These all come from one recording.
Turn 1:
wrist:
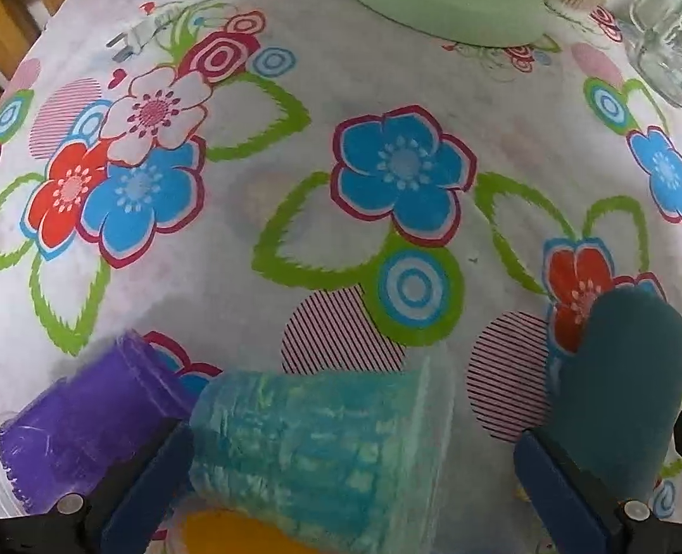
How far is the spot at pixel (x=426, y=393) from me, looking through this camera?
105mm.
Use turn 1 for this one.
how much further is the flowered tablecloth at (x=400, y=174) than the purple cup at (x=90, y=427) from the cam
92mm.
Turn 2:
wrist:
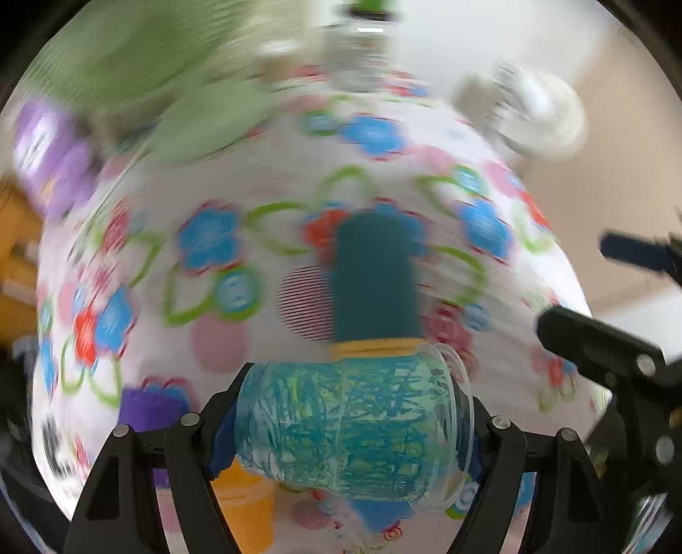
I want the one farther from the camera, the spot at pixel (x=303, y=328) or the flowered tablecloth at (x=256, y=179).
That would be the flowered tablecloth at (x=256, y=179).
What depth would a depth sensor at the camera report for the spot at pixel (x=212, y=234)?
Its depth is about 223mm.
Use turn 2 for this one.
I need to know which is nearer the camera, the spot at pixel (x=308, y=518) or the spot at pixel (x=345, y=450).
Looks like the spot at pixel (x=345, y=450).
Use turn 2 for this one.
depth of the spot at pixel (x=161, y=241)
I'd estimate 217mm.
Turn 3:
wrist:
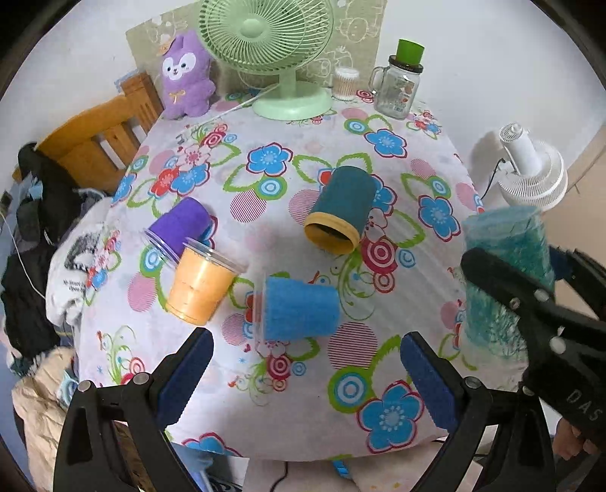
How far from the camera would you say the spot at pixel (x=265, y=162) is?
I'd estimate 353mm.
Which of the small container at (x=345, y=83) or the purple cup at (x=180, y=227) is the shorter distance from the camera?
The purple cup sits closer.
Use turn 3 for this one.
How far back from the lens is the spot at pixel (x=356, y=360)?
Its depth is about 245mm.
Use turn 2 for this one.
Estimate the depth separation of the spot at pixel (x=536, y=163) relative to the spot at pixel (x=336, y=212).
About 638mm further away.
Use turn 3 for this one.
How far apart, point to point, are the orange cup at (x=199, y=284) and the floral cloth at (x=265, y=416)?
Approximately 165mm.
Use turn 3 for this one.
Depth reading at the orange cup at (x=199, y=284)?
The camera is 220mm from the orange cup at (x=199, y=284).
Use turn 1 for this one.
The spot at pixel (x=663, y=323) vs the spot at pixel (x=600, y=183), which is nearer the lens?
The spot at pixel (x=663, y=323), it seems.
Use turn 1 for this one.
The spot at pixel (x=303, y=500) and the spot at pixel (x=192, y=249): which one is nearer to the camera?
Should be the spot at pixel (x=303, y=500).
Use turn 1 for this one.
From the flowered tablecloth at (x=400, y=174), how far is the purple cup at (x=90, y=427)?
About 178mm, straight-line.
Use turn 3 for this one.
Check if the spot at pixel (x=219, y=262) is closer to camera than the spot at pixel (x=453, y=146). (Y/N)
Y
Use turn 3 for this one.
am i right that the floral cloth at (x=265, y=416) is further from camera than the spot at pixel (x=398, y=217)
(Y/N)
N
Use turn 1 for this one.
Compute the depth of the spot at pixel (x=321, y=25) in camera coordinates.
About 224mm from the camera.
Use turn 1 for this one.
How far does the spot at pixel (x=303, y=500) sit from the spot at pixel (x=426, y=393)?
approx 47mm
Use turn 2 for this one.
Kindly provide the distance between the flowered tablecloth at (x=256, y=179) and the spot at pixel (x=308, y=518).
Around 329mm, point to point.
